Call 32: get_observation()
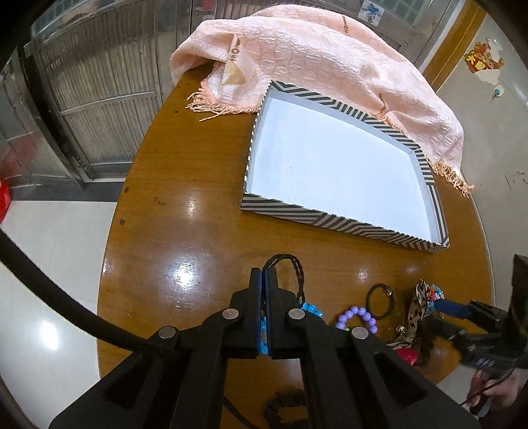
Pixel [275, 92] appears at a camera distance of 11.3 inches.
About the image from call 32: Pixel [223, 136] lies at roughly 10.1 inches from the camera.
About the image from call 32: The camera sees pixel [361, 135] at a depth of 12.5 inches.
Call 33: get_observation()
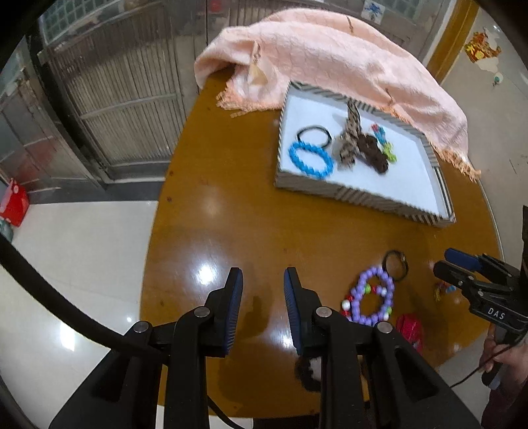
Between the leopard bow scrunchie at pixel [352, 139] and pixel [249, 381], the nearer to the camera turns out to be pixel [249, 381].
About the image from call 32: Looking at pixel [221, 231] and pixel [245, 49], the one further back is pixel [245, 49].
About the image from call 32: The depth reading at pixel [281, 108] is 11.6 inches.
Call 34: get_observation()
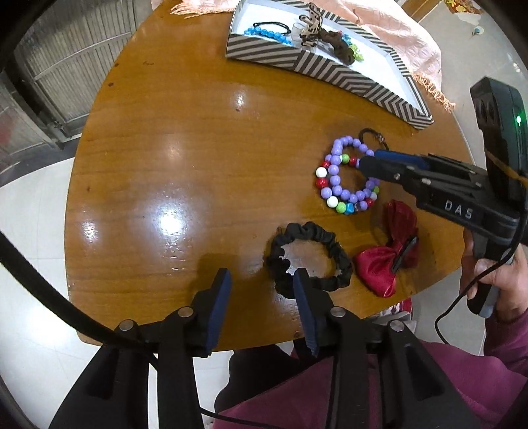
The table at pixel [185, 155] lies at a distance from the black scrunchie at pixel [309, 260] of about 5.1 inches.
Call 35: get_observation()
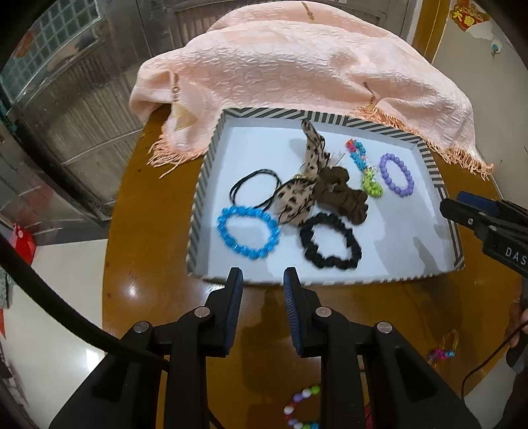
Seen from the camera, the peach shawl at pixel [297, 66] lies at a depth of 9.5 inches.
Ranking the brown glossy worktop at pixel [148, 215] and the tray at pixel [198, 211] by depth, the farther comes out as the brown glossy worktop.
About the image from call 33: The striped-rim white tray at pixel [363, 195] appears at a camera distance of 9.1 inches.
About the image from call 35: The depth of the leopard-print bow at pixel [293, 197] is 7.0 inches.
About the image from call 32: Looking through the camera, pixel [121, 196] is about 7.6 inches away.
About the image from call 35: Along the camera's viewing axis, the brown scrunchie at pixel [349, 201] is 7.9 inches out.
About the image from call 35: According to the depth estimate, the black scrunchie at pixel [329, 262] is 7.7 inches from the camera.
